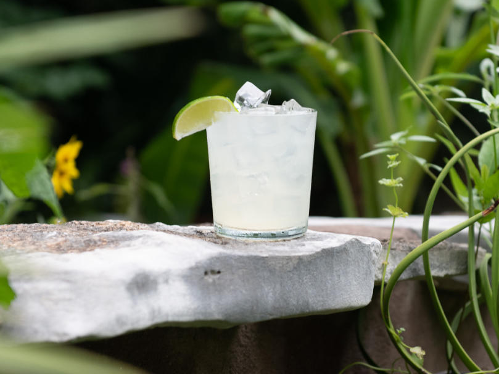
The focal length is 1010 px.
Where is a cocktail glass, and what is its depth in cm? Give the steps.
Pixel: (262, 170)
Opposite edges: (253, 238), (268, 94)
Apparent size = sqrt((268 - 253)**2 + (238 - 94)**2) = 145 px
True size ~ 10.5 cm
Depth = focal length * true size / apparent size = 1010 * 10.5 / 145 = 73.1 cm
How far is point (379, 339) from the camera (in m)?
0.943
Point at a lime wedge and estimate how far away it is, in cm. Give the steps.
Pixel: (199, 115)
Opposite edges: (171, 131), (228, 99)
Apparent size = sqrt((228 - 171)**2 + (131 - 99)**2) = 65 px
True size ~ 4.8 cm
Depth = focal length * true size / apparent size = 1010 * 4.8 / 65 = 74.6 cm
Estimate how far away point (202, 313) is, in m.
0.642
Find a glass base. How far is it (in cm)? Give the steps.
Pixel: (259, 233)
Opposite edges: (214, 231), (303, 233)
Apparent size = sqrt((303 - 214)**2 + (233 - 231)**2) = 89 px
True size ~ 6.5 cm
Depth = focal length * true size / apparent size = 1010 * 6.5 / 89 = 73.8 cm
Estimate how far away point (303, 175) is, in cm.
74.6
